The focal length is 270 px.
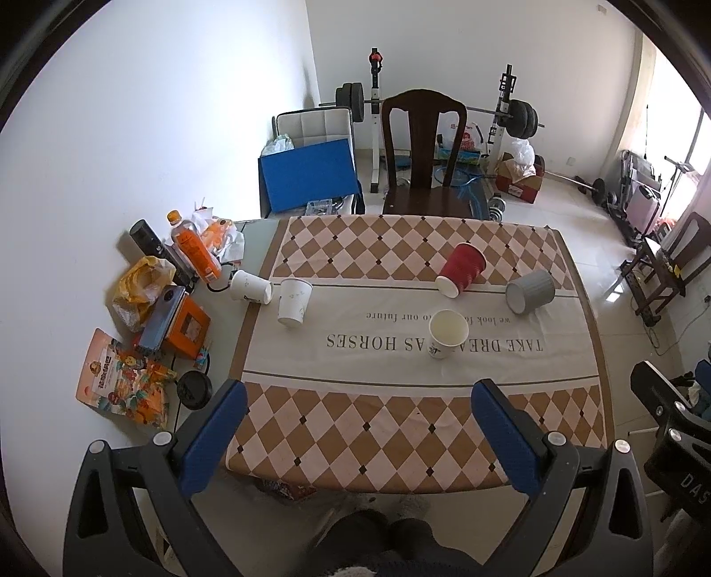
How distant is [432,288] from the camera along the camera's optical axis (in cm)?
61.9

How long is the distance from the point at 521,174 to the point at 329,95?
5.653 ft

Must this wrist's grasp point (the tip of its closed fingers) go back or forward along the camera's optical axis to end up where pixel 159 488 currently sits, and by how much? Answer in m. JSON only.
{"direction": "back", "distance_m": 0.086}

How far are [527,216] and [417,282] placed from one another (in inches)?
70.20

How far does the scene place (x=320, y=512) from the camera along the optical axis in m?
0.814

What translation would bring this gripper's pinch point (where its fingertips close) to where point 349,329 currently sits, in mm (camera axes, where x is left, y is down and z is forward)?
(17, 25, 448)

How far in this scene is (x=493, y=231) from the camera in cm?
71.1

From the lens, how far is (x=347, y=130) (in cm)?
119.6

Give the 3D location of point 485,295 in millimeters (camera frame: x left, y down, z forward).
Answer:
(-305, -14, 600)

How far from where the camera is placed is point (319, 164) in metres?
1.179

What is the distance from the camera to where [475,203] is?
167.8 cm

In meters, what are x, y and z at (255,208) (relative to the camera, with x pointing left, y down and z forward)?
(0.471, -0.427, 1.148)

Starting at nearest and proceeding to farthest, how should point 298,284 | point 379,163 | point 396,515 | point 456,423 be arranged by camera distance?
point 456,423
point 298,284
point 396,515
point 379,163

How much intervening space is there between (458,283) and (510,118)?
1887 millimetres

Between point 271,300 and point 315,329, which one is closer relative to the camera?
point 315,329

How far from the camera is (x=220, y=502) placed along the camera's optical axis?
0.806m

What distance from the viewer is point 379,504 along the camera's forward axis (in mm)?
867

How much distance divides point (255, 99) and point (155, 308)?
3.406 ft

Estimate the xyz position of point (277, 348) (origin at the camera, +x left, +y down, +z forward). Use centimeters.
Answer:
(17.2, 10.1, 56.5)

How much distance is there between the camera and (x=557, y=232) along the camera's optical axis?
2.310ft

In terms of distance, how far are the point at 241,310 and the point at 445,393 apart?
0.496m

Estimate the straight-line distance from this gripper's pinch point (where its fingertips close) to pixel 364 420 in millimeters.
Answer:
391

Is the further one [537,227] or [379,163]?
[379,163]

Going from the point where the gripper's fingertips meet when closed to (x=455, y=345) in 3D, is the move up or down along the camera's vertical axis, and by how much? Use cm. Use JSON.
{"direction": "down", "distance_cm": 4.3}

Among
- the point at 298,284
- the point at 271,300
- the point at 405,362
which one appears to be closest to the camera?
the point at 405,362

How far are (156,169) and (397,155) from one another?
2206 millimetres

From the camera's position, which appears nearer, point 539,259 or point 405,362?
point 405,362
